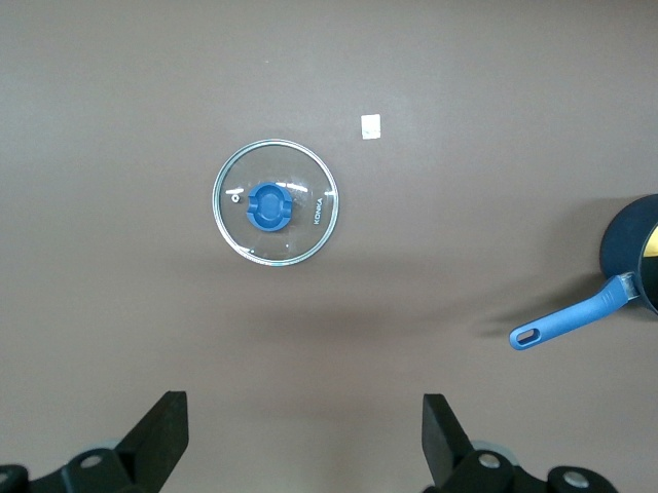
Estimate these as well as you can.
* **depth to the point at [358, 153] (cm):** 53.5
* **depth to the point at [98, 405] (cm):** 60.6
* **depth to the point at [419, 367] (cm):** 58.6
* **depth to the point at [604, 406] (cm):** 59.1
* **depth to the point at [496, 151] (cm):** 53.3
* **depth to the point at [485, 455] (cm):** 10.7
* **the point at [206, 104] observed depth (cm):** 52.7
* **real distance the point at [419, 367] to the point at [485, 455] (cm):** 50.1
